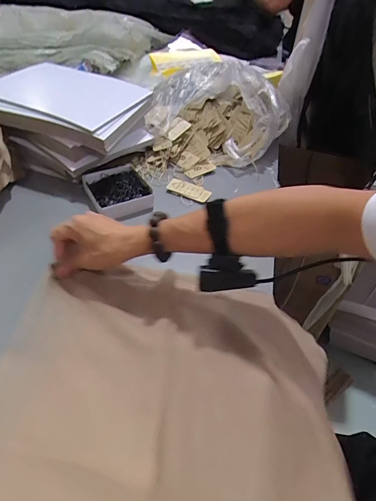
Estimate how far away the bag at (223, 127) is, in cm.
70.7
